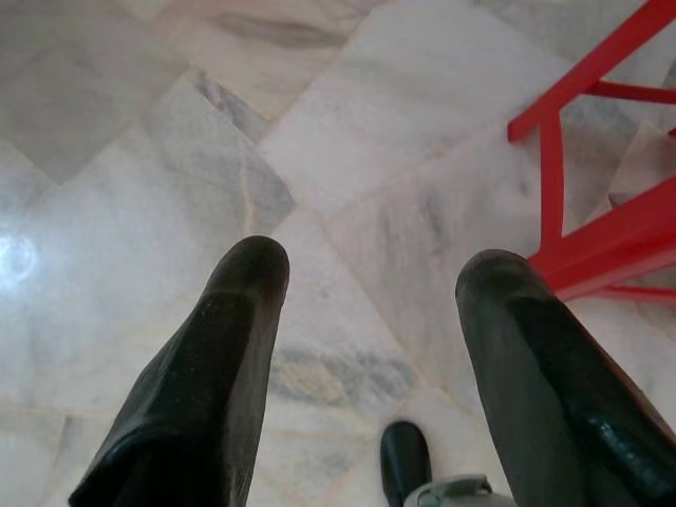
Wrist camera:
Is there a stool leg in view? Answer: yes
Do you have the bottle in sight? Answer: no
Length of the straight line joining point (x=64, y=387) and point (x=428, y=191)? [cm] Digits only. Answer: 65
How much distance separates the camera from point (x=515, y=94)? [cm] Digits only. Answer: 80
